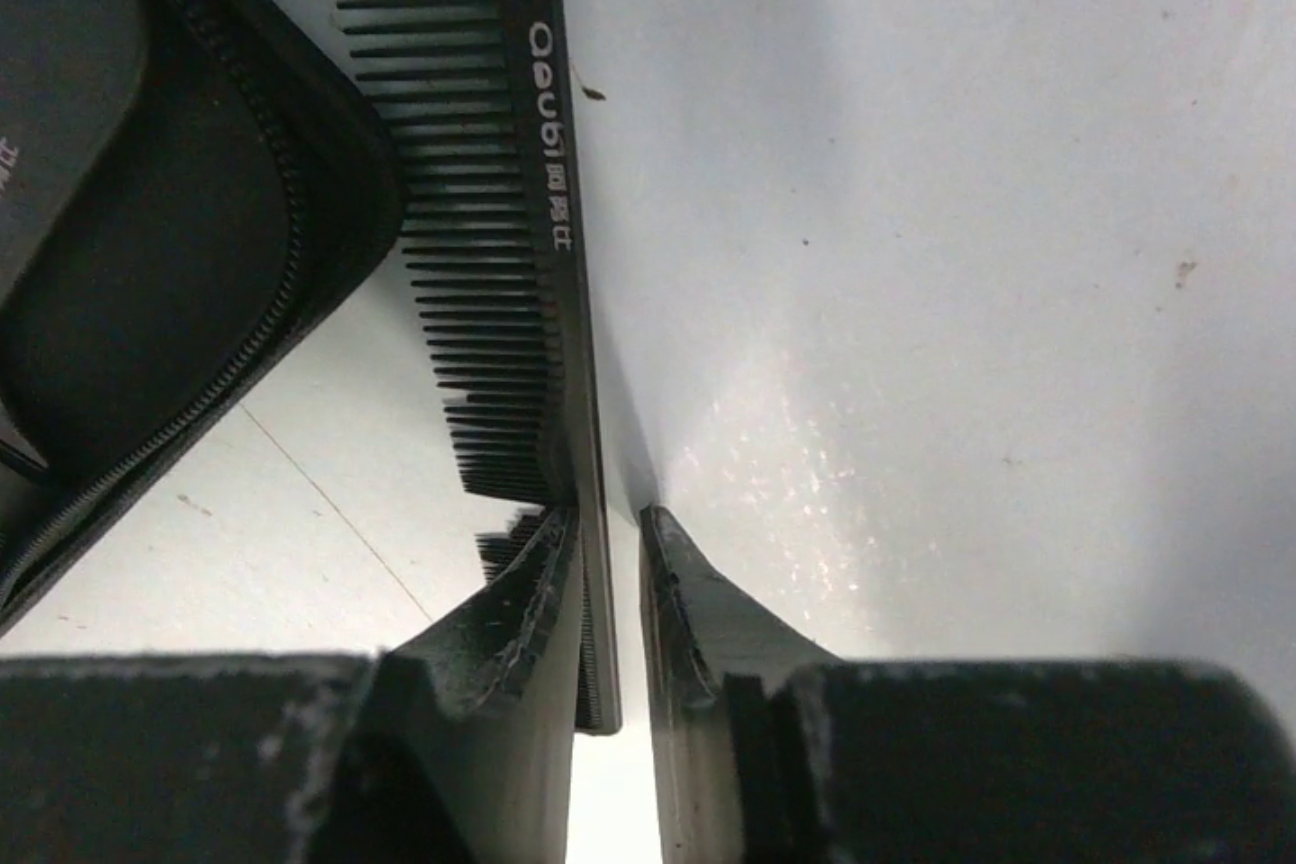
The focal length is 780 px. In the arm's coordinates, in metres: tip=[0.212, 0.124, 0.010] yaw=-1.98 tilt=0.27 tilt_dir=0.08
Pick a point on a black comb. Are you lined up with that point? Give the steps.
Black comb: pixel (458, 62)
Going straight down, the gripper lands at: (613, 516)
Gap right in the image ≈ -0.019 m
Gap up in the image ≈ 0.082 m
Image right, in the arm's axes = (cos(yaw), sin(yaw)) = (cos(-1.98), sin(-1.98)) = (-0.398, -0.917)
Image up, in the arm's axes = (-sin(yaw), cos(yaw)) = (0.917, -0.398)
Move = gap right × image right + gap up × image up = -0.019 × (-0.398, -0.917) + 0.082 × (0.917, -0.398) = (0.083, -0.015) m
New position = tip + move = (0.212, 0.124) + (0.083, -0.015) = (0.295, 0.109) m
Length of the move = √(0.083² + (-0.015)²) = 0.084 m
Lined up (within 0.02 m)? 0.084 ≥ 0.02, so no
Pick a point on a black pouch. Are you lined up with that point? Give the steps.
Black pouch: pixel (123, 193)
Going straight down, the gripper lands at: (613, 516)
Gap right in the image ≈ -0.067 m
Gap up in the image ≈ 0.067 m
Image right, in the arm's axes = (cos(yaw), sin(yaw)) = (cos(-1.98), sin(-1.98)) = (-0.398, -0.917)
Image up, in the arm's axes = (-sin(yaw), cos(yaw)) = (0.917, -0.398)
Move = gap right × image right + gap up × image up = -0.067 × (-0.398, -0.917) + 0.067 × (0.917, -0.398) = (0.088, 0.035) m
New position = tip + move = (0.212, 0.124) + (0.088, 0.035) = (0.300, 0.159) m
Length of the move = √(0.088² + 0.035²) = 0.095 m
Lined up (within 0.02 m)? 0.095 ≥ 0.02, so no
